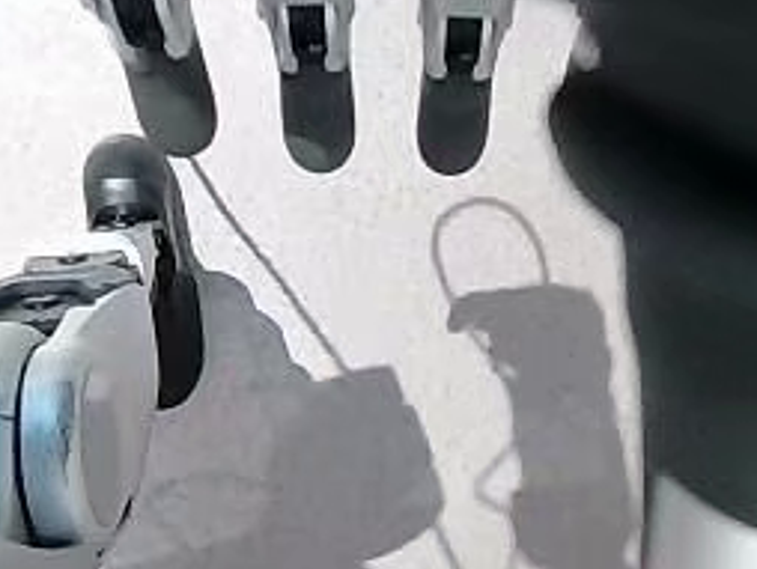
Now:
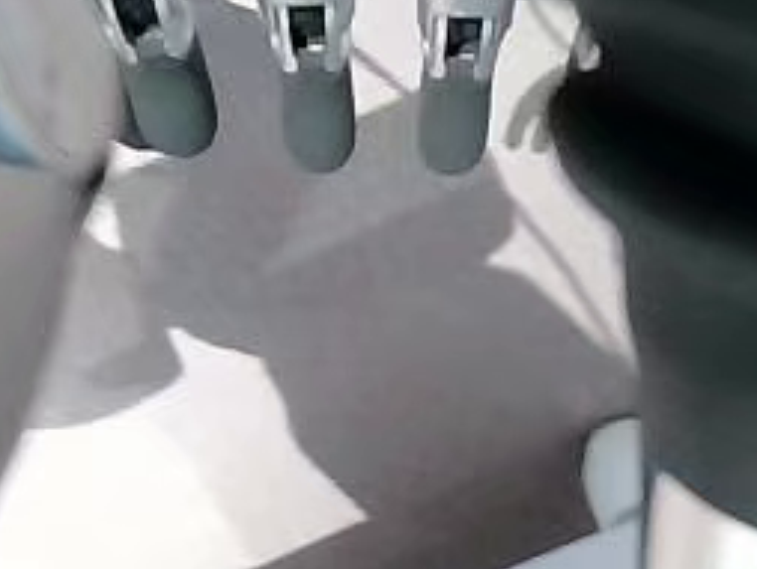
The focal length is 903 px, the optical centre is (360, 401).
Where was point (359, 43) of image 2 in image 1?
[349, 360]
